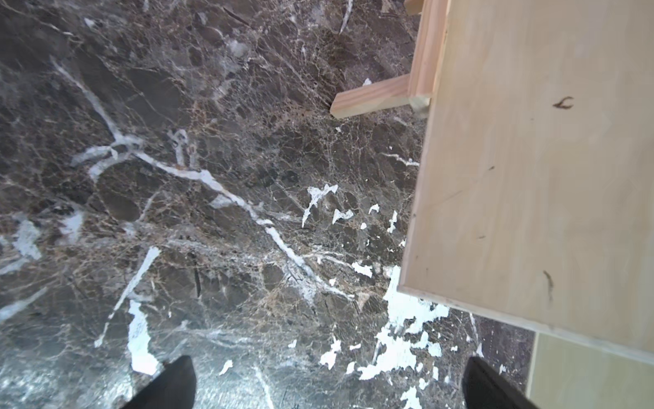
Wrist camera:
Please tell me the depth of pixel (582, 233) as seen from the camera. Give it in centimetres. ~11.0 cm
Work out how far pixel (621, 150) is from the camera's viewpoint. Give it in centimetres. ~11.0 cm
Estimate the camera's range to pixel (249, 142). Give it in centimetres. ~19.1 cm
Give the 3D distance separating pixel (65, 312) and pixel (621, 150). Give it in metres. ~0.264 m
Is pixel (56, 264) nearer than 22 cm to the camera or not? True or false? True
